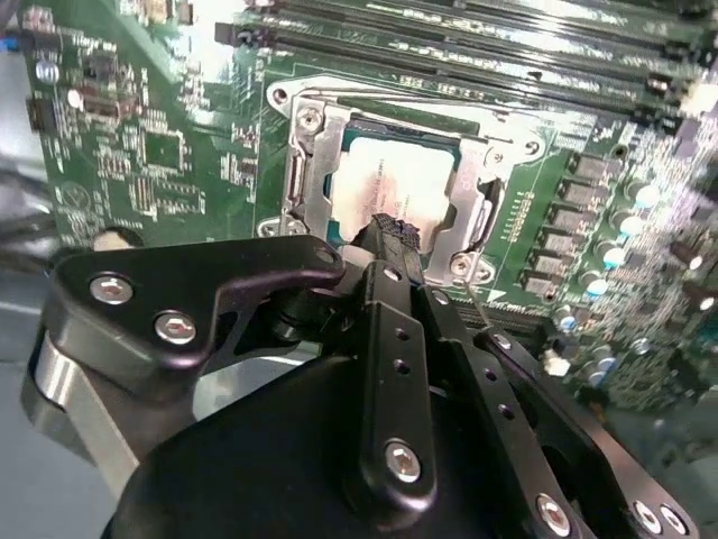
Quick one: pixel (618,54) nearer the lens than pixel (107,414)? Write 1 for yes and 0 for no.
0

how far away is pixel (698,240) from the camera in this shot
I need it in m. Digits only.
0.176

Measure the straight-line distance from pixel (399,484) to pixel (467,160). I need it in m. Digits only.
0.128

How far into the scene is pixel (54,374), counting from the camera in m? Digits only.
0.069

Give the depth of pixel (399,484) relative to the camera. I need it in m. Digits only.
0.059

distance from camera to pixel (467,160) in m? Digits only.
0.162

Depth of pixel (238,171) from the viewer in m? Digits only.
0.178

